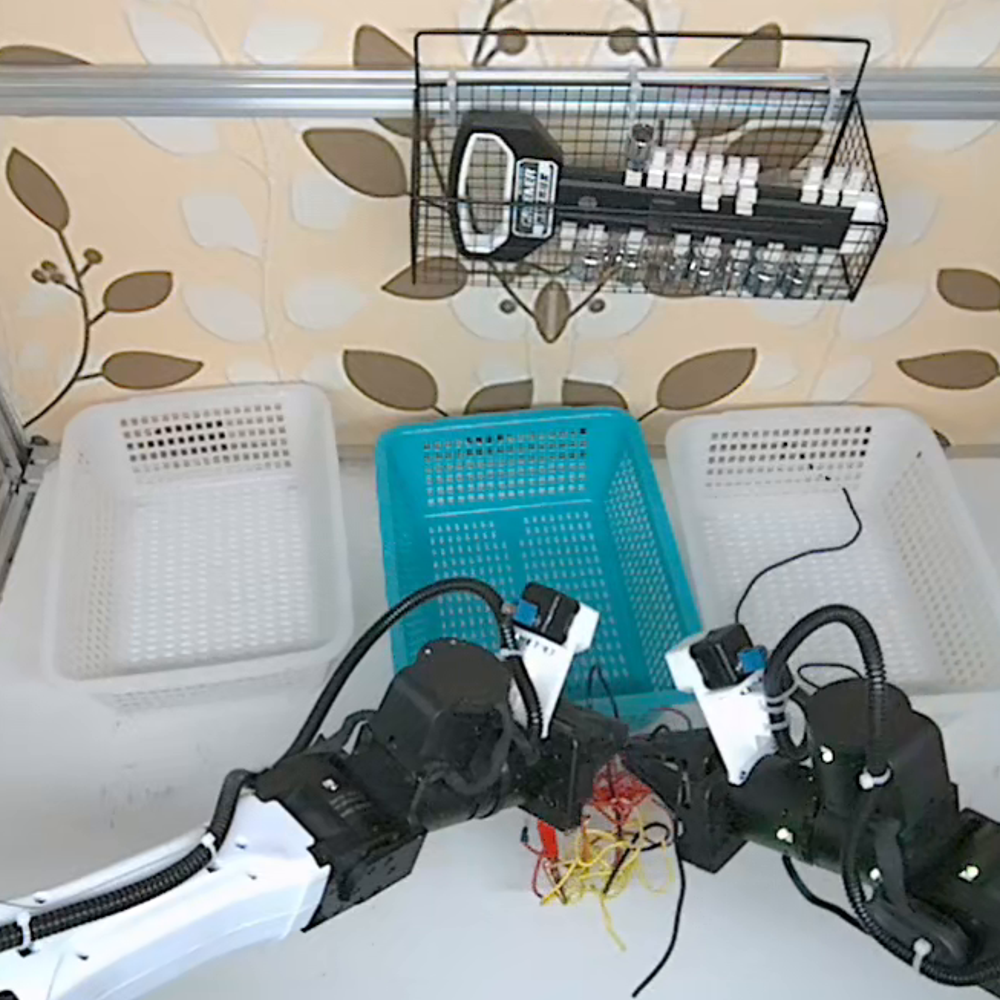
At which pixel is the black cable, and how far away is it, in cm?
(843, 545), 112.3 cm
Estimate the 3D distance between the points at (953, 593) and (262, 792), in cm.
70.5
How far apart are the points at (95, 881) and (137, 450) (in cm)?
72.4
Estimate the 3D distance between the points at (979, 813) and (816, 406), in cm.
64.7
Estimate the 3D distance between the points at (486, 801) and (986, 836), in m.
0.28
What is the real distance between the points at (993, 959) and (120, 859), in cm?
42.7
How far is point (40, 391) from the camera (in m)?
1.21
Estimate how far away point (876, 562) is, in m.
1.14
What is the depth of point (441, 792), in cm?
65.3
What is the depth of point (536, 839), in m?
0.85
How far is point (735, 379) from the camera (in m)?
1.18
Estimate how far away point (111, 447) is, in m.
1.14
